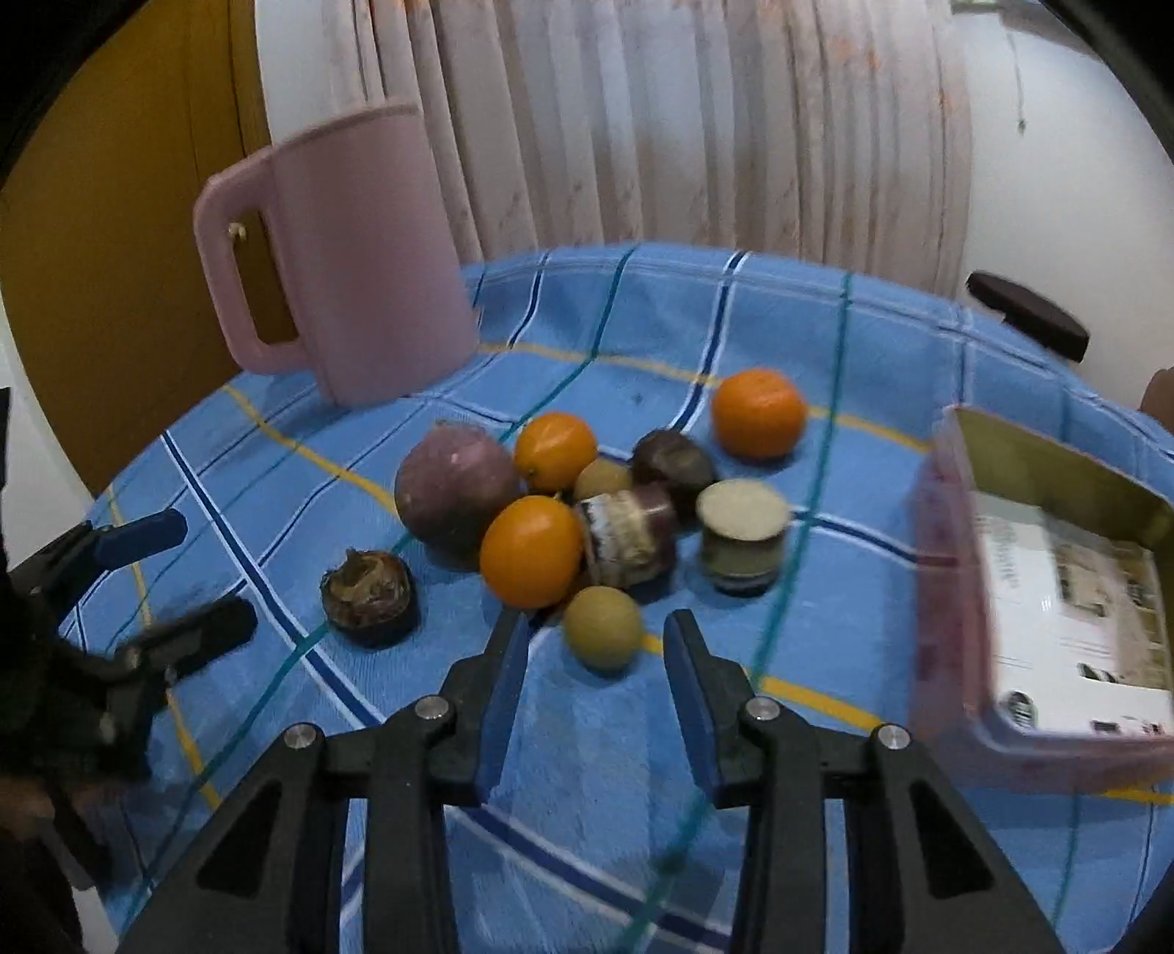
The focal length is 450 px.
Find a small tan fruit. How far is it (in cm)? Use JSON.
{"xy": [602, 637], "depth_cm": 13.1}
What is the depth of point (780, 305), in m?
0.238
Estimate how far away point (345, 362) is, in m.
0.274
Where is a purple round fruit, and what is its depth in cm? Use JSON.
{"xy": [456, 500], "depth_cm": 15.8}
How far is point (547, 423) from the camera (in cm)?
19.3
